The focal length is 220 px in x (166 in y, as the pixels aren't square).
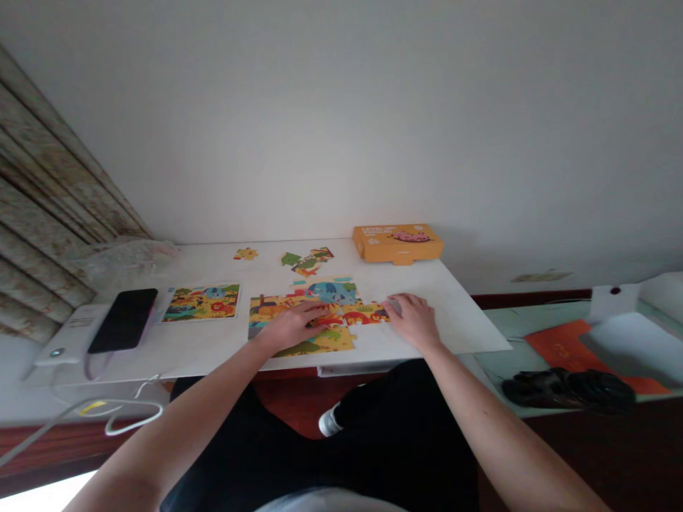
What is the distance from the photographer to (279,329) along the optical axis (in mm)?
385

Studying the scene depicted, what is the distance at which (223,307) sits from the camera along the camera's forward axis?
18.58 inches

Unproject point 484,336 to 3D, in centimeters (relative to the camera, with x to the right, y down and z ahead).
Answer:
(28.5, 21.6, 49.2)

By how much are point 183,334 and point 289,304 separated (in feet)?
0.753

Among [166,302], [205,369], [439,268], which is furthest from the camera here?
[439,268]

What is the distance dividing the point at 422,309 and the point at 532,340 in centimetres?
60.5

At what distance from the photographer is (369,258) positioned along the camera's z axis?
0.628 meters

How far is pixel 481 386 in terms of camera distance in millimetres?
362

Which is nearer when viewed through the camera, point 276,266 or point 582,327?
point 276,266

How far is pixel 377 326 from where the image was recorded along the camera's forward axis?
19.25 inches

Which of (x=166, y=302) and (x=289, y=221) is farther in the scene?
(x=289, y=221)

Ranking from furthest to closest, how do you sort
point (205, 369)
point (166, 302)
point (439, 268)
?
point (439, 268), point (166, 302), point (205, 369)

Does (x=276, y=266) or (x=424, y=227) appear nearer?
(x=276, y=266)

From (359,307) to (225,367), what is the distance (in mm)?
302

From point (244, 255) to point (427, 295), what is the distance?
1.671 feet

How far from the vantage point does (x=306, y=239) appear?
69.1 centimetres

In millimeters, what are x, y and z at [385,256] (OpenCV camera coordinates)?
(120, 4, 639)

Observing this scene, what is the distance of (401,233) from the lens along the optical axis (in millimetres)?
680

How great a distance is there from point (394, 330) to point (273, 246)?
43.9 centimetres

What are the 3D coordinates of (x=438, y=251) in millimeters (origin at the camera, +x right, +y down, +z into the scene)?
(274, -16, 678)

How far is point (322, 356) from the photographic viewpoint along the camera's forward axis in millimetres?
423

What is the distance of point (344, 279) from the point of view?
579 millimetres

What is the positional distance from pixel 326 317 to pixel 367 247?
27.7 cm
